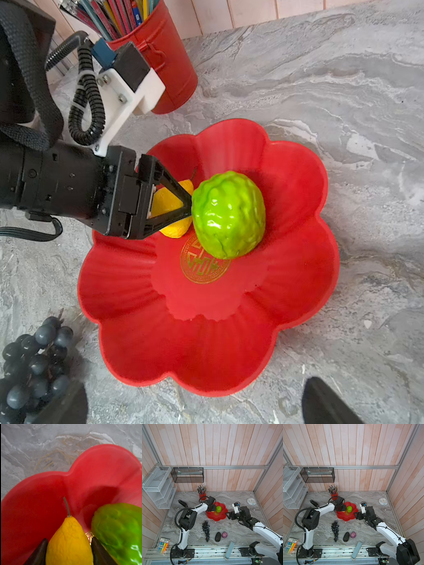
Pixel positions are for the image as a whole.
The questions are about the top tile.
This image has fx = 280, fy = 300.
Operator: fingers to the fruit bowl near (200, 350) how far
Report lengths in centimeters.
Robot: 15 cm
